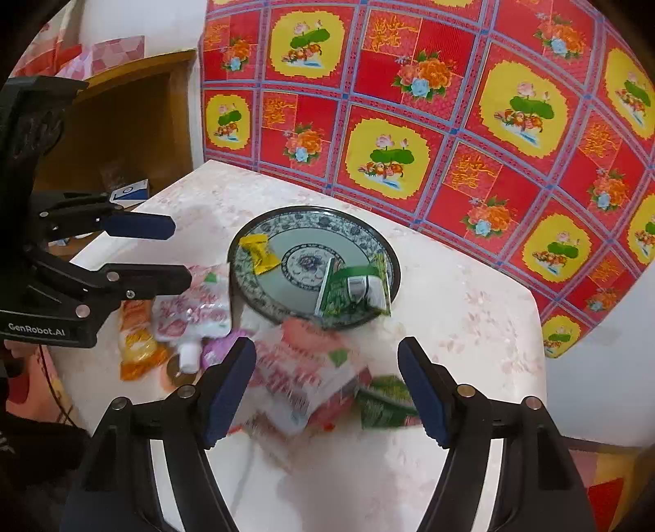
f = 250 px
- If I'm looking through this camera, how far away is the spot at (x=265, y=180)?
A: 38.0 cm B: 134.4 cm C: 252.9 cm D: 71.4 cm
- A: 38.0 cm
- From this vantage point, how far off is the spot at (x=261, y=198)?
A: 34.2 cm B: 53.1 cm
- A: 34.2 cm
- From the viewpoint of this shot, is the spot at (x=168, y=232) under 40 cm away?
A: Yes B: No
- A: Yes
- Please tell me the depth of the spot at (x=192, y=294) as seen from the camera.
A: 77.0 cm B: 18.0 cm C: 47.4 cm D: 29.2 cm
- B: 18.0 cm
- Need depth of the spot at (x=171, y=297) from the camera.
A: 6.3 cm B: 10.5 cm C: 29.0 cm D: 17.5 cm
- D: 17.5 cm
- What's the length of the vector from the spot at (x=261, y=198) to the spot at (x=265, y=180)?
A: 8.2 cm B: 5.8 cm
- B: 5.8 cm
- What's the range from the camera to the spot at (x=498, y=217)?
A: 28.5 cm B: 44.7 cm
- A: 28.5 cm
